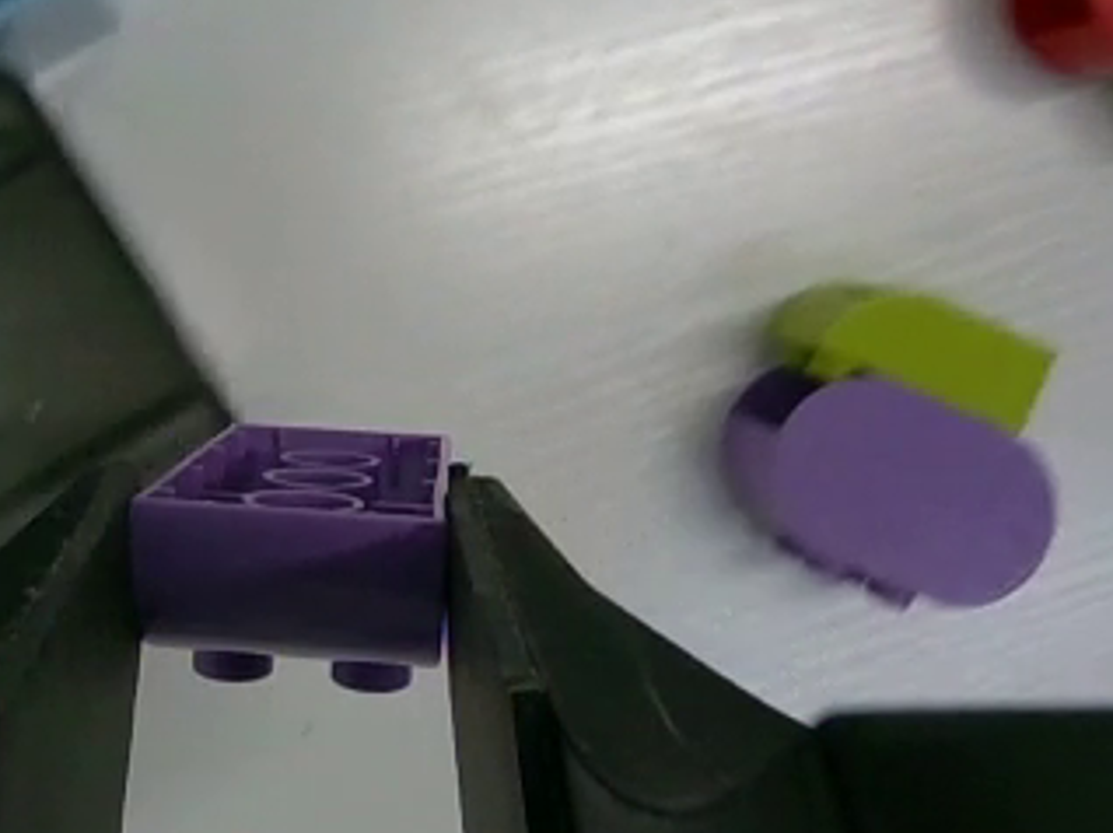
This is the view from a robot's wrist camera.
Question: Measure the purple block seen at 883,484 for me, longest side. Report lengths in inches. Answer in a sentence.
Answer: The real-world length of the purple block seen at 883,484 comes to approximately 2.7 in.

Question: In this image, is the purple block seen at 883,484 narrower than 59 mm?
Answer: Yes

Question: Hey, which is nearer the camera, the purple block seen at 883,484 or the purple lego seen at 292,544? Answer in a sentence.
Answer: In the depth comparison of the purple block seen at 883,484 and the purple lego seen at 292,544, the closer one is the purple lego.

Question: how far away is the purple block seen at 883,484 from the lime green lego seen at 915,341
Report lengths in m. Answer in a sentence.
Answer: Going straight from the lime green lego seen at 915,341 to the purple block seen at 883,484 covers 0.030 m.

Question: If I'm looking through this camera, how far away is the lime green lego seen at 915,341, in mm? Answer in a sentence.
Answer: The lime green lego seen at 915,341 sits 276 mm from the camera.

